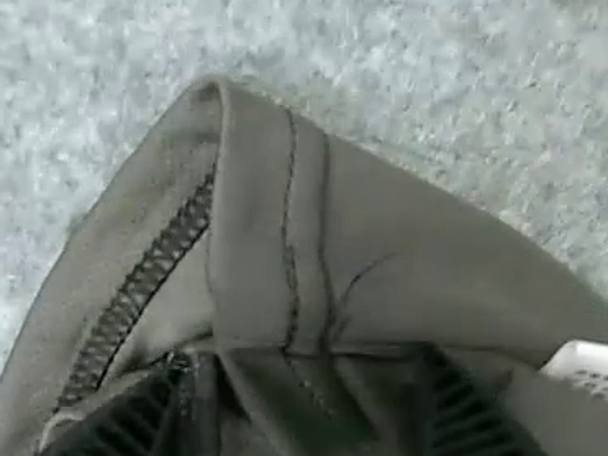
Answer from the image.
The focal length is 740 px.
Question: distance from camera to the surface at [322, 232]? I need it in centimeters. Tell me briefly.
Answer: 12.6 cm, roughly.

Question: How much is the distance from the surface at [567, 389] to the surface at [290, 296]? I need it in centimeters. Answer in a sentence.
Answer: They're about 5.4 cm apart.

Question: For this image, determine the depth of the surface at [61, 210]. I need it in centimeters. Tell me briefly.
Answer: Roughly 12.7 cm from the viewpoint.

Question: Under 29 cm from the camera, the surface at [290, 296]?
Answer: yes

Question: Estimate the distance that separates the surface at [156, 319] and the surface at [159, 302]. I need it in centimeters. Answer in a sentence.
Answer: It's about 0.3 cm.

